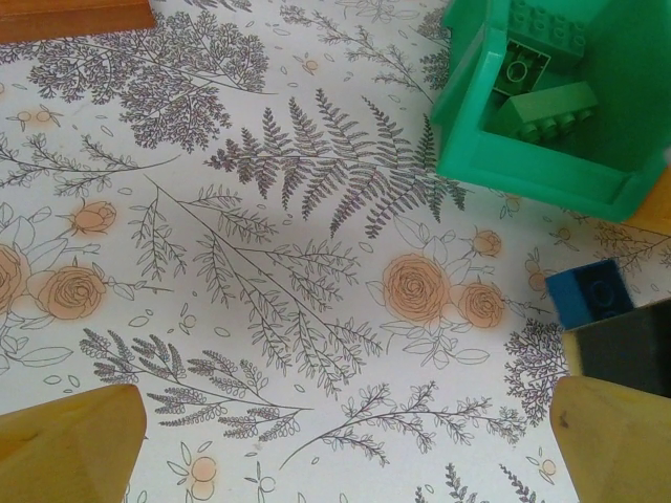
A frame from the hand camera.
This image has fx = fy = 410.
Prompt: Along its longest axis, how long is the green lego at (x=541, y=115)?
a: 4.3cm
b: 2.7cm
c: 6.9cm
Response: c

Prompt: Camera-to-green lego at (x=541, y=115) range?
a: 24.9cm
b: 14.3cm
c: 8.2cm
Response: a

